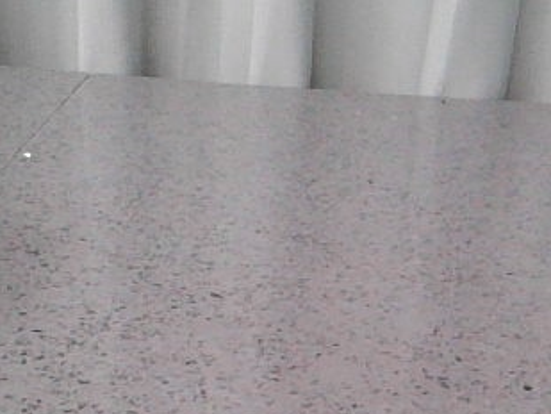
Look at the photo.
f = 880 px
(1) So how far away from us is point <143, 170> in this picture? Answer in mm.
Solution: 493
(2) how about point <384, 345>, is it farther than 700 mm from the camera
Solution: No.
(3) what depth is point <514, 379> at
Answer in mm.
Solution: 312
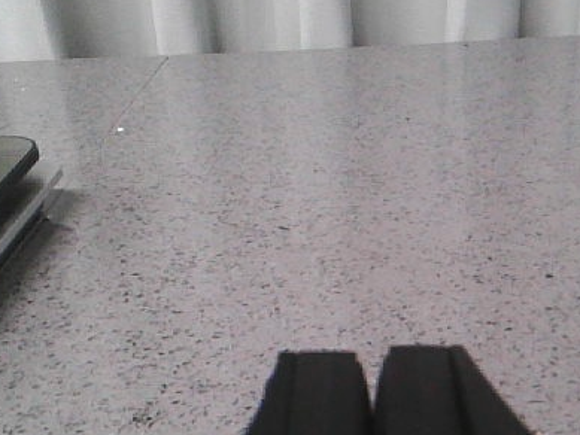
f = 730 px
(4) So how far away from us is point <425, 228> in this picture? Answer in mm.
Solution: 347
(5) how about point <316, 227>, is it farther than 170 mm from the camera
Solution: Yes.
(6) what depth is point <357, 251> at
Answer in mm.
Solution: 334
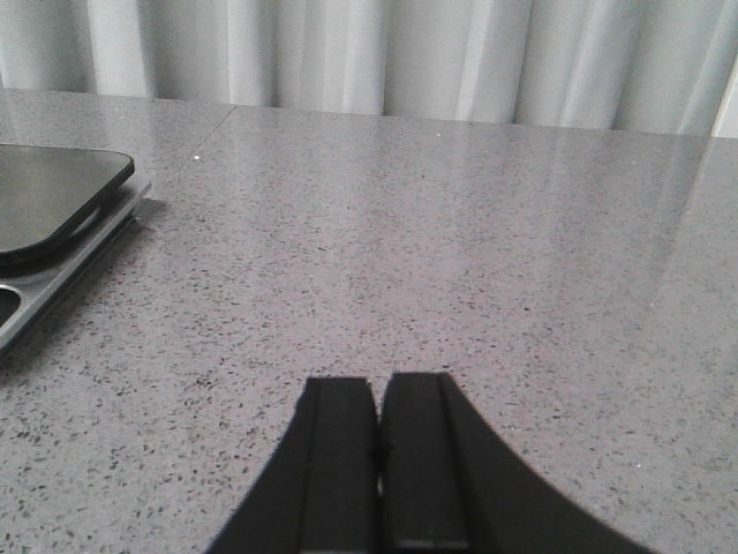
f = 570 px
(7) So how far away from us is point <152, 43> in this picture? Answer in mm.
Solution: 642
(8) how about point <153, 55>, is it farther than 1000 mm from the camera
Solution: No.
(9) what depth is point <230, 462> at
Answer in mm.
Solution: 202
